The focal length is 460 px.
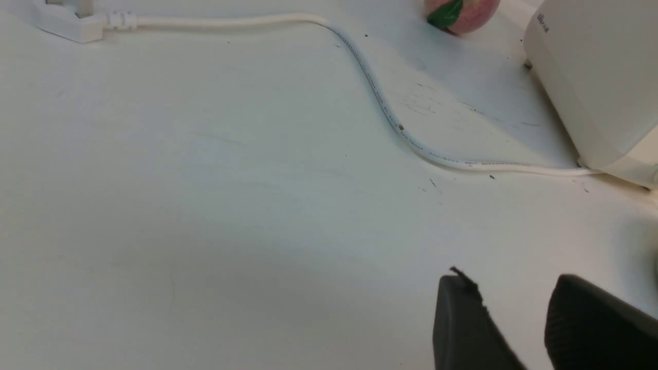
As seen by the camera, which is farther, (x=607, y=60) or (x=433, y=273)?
(x=607, y=60)

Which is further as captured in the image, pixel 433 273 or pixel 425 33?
pixel 425 33

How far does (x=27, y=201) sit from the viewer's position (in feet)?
0.61

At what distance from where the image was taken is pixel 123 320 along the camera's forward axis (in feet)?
0.57

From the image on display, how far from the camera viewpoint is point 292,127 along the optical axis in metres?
0.28

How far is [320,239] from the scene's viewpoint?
9.26 inches

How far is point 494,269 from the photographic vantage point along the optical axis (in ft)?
0.90

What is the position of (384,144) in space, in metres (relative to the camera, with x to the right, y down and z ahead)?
(0.035, -0.031, 0.309)

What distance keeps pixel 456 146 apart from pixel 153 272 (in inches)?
9.23

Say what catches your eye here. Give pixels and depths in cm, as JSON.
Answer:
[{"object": "plug", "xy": [66, 23], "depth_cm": 25.0}]

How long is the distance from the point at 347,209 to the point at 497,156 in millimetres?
160

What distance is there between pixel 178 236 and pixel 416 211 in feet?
0.46

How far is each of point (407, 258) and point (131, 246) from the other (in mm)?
137

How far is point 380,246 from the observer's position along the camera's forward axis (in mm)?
249

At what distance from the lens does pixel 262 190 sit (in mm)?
240

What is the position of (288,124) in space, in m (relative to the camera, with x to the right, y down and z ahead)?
(-0.026, -0.041, 0.282)

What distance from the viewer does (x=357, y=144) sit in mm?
297

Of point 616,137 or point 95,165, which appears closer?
point 95,165
